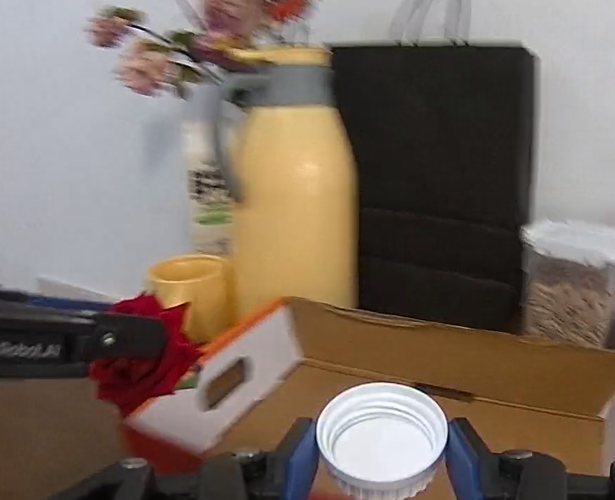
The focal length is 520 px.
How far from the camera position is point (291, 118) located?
1.684 feet

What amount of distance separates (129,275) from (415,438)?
1053mm

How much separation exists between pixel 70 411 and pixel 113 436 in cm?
7.3

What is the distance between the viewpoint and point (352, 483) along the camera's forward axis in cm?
13.1

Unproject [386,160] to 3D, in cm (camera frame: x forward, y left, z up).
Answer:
(60.9, -9.2, 10.8)

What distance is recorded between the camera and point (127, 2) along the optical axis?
0.919 m

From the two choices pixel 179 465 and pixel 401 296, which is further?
pixel 401 296

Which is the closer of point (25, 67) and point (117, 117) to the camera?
point (117, 117)

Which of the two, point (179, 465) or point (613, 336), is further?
point (613, 336)

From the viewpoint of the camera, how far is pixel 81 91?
1.046 metres

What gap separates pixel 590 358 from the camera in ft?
1.241

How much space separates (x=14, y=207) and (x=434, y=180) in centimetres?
124.2

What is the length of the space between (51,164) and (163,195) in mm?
421

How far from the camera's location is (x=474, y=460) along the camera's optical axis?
102 millimetres

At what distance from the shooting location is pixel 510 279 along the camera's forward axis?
55.0 centimetres

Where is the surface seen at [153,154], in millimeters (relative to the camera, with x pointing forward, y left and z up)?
(968, 300, 188)

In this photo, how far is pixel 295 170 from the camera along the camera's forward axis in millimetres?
515

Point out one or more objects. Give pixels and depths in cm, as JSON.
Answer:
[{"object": "white cap", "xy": [383, 442], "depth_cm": 13.8}]
